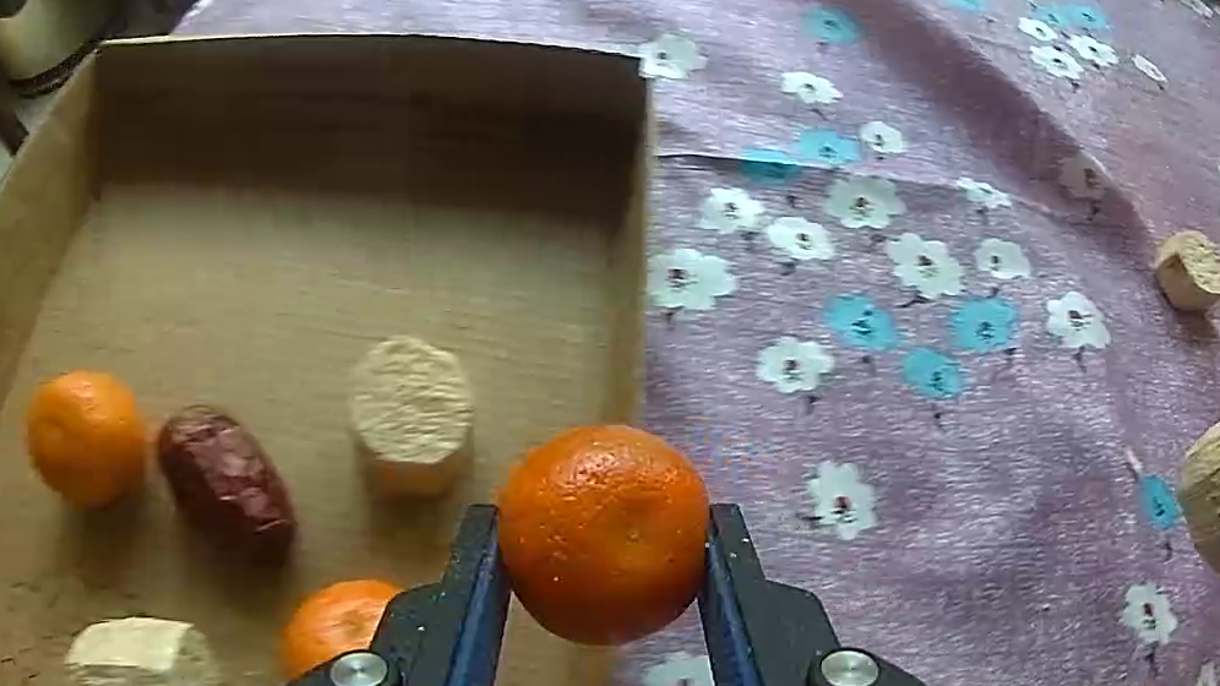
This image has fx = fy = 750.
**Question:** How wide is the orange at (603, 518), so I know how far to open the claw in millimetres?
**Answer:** 30

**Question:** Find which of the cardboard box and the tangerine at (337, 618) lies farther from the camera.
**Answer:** cardboard box

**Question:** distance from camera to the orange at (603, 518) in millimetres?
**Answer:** 104

